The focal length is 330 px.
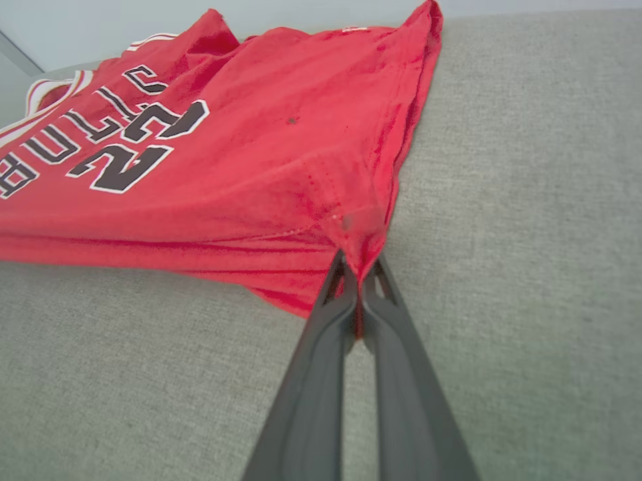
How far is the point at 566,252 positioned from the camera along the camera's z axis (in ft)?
0.427

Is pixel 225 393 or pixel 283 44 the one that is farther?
pixel 283 44

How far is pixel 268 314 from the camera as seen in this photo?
0.511ft

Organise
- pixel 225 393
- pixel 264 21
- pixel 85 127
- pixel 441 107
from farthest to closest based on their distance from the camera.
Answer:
pixel 264 21, pixel 85 127, pixel 441 107, pixel 225 393

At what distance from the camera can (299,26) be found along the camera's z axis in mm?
475

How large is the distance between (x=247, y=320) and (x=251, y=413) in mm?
40

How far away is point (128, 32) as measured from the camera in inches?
24.09

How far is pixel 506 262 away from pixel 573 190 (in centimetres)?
5.3

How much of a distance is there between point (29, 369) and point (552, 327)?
0.854 ft

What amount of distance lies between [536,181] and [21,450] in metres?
0.289

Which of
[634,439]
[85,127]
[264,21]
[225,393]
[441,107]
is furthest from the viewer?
[264,21]

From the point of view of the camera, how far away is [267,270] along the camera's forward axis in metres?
0.159

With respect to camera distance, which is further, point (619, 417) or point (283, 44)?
point (283, 44)

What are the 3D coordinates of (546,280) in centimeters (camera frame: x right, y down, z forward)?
(9.4, 1.7, 12.7)

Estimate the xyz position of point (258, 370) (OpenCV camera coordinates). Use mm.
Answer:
(-27, 56, 145)

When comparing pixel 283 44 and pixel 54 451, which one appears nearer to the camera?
pixel 54 451

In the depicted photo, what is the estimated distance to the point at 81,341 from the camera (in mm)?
184

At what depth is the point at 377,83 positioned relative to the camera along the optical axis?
0.218 m

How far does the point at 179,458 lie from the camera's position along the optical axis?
0.460ft

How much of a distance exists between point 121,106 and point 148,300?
192mm

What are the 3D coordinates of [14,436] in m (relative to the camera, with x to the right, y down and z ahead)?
(-0.156, 0.100, 0.173)

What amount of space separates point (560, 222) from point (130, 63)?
38.5cm

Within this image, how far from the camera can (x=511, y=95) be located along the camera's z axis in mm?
187
